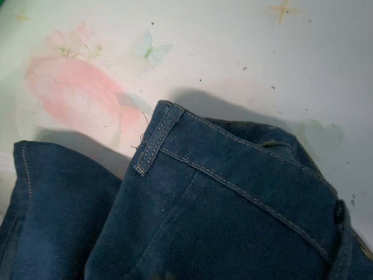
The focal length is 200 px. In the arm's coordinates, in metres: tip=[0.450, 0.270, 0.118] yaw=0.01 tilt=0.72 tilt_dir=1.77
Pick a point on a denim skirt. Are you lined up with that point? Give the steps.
Denim skirt: pixel (210, 227)
Spot straight below the gripper: (176, 247)
Offset right in the picture ~ 0.028 m
Offset up in the picture ~ 0.021 m
Picture right, in the arm's axes = (cos(yaw), sin(yaw)) = (cos(0.01), sin(0.01)) = (1.000, 0.010)
Picture up, in the arm's axes = (-sin(yaw), cos(yaw)) = (-0.010, 1.000)
Move = offset right * picture right + offset up * picture up = 0.028 * (1.000, 0.010) + 0.021 * (-0.010, 1.000) = (0.028, 0.021) m
Target = tip + move = (0.450, 0.270) + (0.028, 0.021) = (0.478, 0.291) m
Distance to move = sqrt(0.028**2 + 0.021**2) = 0.035 m
Lined up (within 0.02 m)? 0.035 >= 0.02, so no
